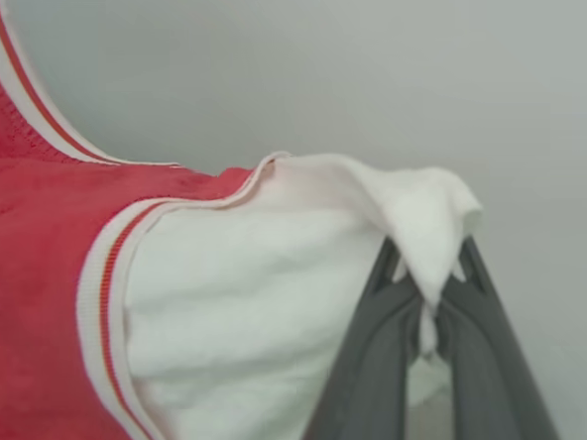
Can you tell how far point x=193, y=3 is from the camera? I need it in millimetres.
I'd estimate 530 millimetres.

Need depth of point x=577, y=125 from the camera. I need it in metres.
It's 0.399 metres away.

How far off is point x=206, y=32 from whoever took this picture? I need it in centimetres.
Estimated at 54.2 centimetres.

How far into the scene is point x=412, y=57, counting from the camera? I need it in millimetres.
Depth: 443 millimetres.

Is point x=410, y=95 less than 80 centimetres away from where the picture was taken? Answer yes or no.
yes

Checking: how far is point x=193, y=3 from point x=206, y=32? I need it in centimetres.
Just about 3.0 centimetres.

